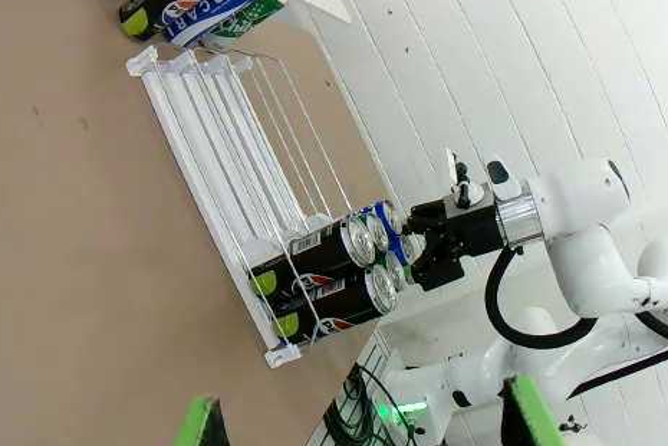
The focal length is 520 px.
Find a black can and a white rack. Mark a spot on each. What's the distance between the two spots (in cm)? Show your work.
Black can: pixel (328, 255), depth ~ 52.6 cm
White rack: pixel (242, 190), depth ~ 62.4 cm
Gap in the image plane ~ 13.9 cm
Depth gap = 62.4 - 52.6 = 9.8 cm
Distance = sqrt(gap in the image plane**2 + depth gap**2) = sqrt(13.9**2 + 9.8**2) = 17.0 cm
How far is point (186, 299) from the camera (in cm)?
47.7
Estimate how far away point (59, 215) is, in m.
0.37
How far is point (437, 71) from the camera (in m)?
1.98
